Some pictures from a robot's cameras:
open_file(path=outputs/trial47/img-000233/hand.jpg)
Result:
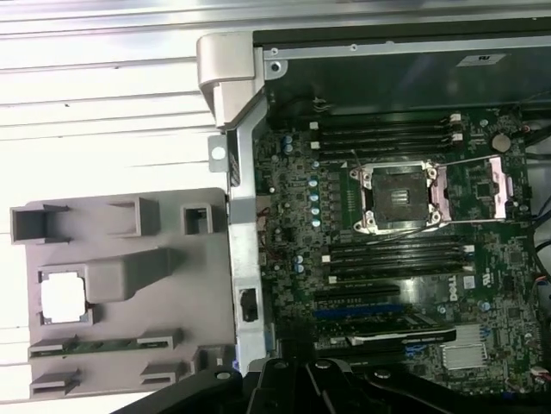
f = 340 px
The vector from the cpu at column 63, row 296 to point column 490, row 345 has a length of 45.0 centimeters.
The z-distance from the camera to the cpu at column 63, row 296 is 34.6 centimeters.
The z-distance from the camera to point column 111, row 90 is 37.7 centimeters.
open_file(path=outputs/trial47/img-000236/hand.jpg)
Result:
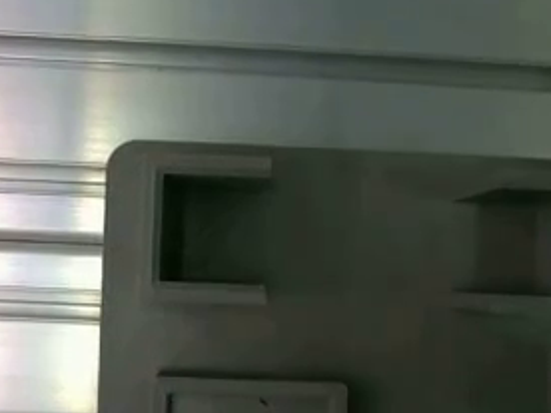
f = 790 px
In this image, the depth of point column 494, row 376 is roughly 24.7 centimeters.
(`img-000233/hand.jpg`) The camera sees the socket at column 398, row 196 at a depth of 35.7 centimeters.
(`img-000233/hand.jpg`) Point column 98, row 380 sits 35.9 centimeters from the camera.
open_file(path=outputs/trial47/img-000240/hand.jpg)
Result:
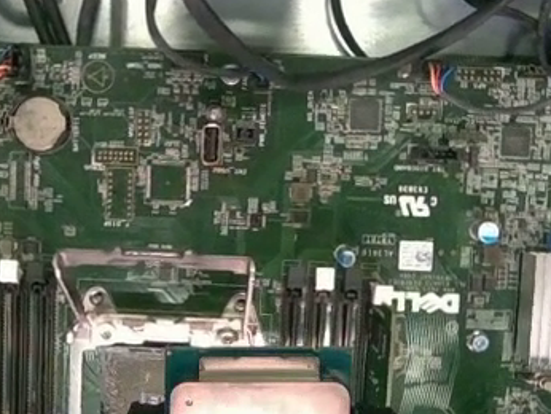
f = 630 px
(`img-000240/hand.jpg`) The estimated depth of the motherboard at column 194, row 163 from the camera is 24.2 centimeters.
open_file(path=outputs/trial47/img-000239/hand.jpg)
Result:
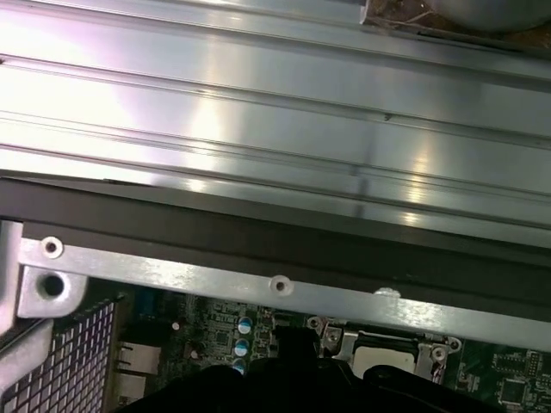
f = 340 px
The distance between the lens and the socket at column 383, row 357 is 22.0 centimeters.
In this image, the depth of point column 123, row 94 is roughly 24.0 centimeters.
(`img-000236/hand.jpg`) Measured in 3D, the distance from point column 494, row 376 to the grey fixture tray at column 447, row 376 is 1.5 centimeters.
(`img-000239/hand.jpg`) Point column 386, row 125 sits 24.7 centimeters from the camera.
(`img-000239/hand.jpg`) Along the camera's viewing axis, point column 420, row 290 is 7.3 centimeters out.
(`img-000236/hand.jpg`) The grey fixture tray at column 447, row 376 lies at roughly 24.6 centimeters from the camera.
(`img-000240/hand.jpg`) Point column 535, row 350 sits 24.7 centimeters from the camera.
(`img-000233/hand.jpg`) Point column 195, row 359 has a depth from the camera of 33.4 centimeters.
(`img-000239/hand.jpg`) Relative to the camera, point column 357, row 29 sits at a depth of 24.2 centimeters.
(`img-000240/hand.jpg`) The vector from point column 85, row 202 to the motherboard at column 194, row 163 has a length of 4.6 centimeters.
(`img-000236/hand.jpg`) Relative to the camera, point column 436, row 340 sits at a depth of 24.6 centimeters.
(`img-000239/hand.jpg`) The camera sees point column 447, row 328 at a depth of 7.4 centimeters.
